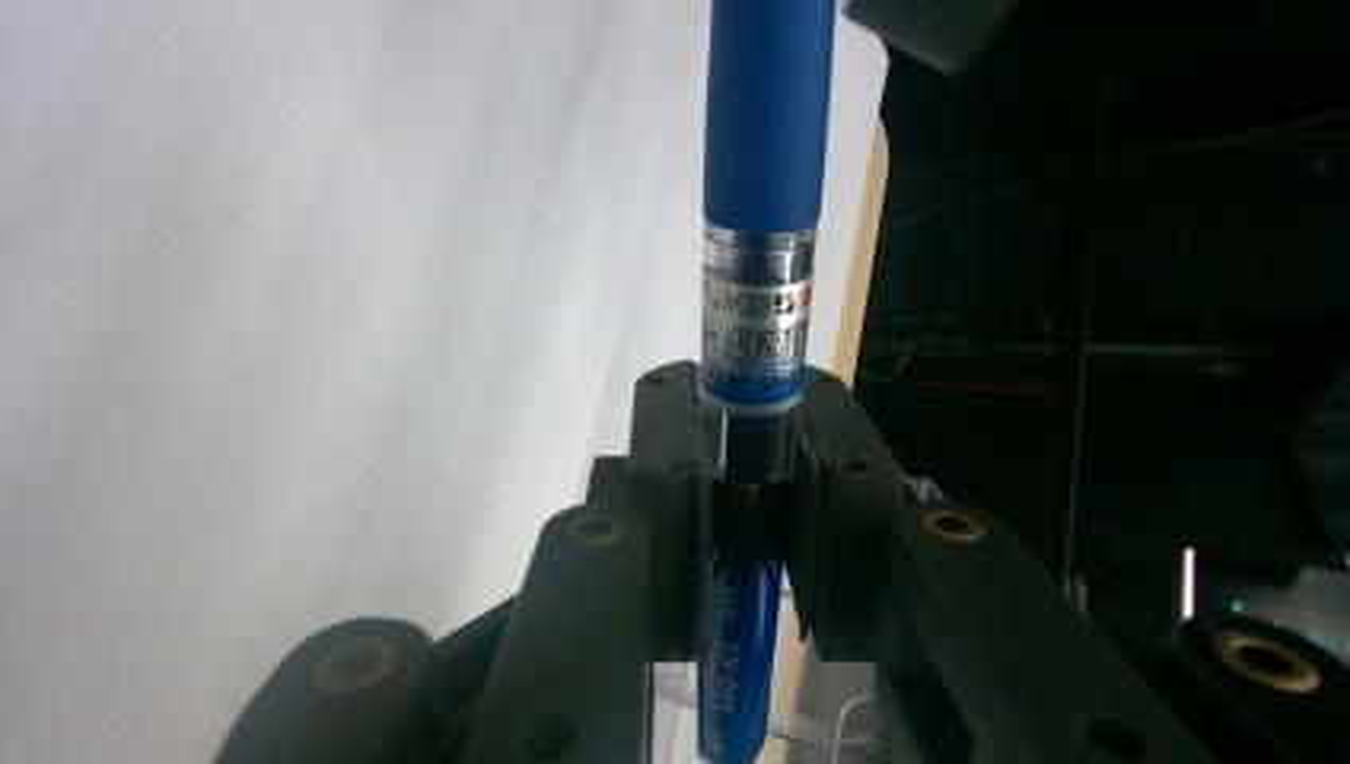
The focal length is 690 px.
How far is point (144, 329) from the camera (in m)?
0.125
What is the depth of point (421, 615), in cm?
17.9
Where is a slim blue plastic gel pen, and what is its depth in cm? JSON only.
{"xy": [772, 33], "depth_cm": 6.7}
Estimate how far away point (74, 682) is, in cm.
11.9
